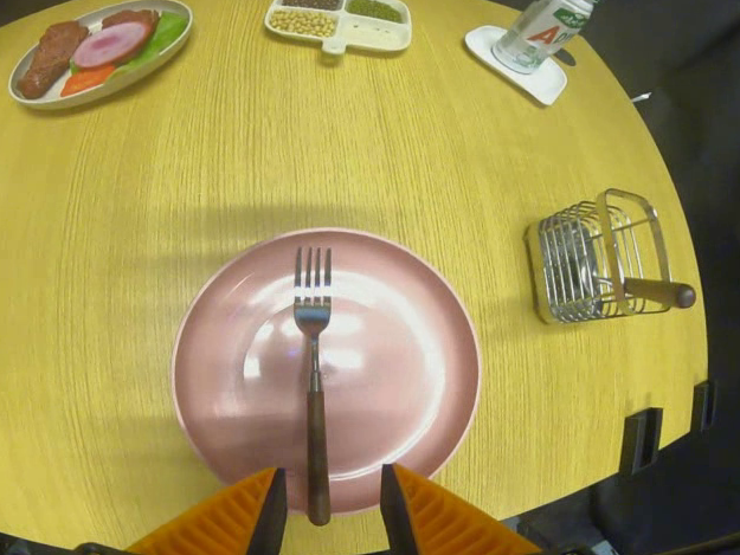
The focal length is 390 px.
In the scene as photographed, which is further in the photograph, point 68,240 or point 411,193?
point 411,193

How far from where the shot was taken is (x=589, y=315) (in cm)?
27.3

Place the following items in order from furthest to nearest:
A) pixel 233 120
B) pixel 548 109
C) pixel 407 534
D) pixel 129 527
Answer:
pixel 548 109 → pixel 233 120 → pixel 129 527 → pixel 407 534

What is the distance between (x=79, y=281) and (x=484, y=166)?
0.356 meters

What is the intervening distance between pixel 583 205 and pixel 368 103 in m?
0.212

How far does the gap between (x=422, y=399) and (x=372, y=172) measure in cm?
20.4

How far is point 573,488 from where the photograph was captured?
28.4 cm

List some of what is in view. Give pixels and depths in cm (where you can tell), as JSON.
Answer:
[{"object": "wire cutlery holder", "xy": [597, 257]}, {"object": "round pink plate", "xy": [401, 401], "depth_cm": 25.5}]

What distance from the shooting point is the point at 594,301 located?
260mm

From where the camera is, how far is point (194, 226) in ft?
0.836

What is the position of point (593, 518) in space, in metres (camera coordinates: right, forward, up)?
(0.950, 1.078, -1.064)

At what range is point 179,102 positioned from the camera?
282 mm

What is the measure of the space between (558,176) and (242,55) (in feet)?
1.159

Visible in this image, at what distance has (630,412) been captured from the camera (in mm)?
321

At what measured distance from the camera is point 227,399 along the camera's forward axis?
226mm

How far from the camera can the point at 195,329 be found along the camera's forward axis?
21.9cm

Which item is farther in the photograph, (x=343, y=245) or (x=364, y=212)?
(x=364, y=212)

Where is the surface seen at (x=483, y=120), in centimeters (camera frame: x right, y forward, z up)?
(11.9, 36.3, 19.0)
